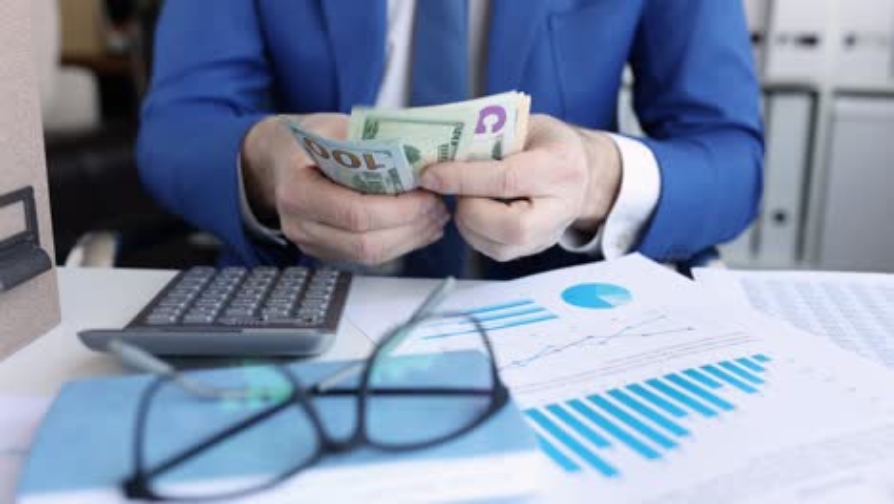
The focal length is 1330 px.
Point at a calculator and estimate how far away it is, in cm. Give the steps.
Location: (237, 314)
Opposite edges: (79, 335), (346, 300)
Apparent size = √((346 − 79)² + (335 − 300)²) = 269 px
Actual size ≈ 12.9 cm
Distance from the camera = focal length × actual size ÷ apparent size = 1330 × 12.9 ÷ 269 = 63.8 cm
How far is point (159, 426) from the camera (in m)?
0.496
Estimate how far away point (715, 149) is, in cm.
83.3
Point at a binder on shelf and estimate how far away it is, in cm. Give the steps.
Location: (786, 176)
Opposite edges: (778, 266), (791, 92)
Apparent size = √((791 − 778)² + (266 − 92)²) = 174 px
Actual size ≈ 24.5 cm
Distance from the camera = focal length × actual size ÷ apparent size = 1330 × 24.5 ÷ 174 = 187.3 cm
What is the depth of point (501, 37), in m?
0.833
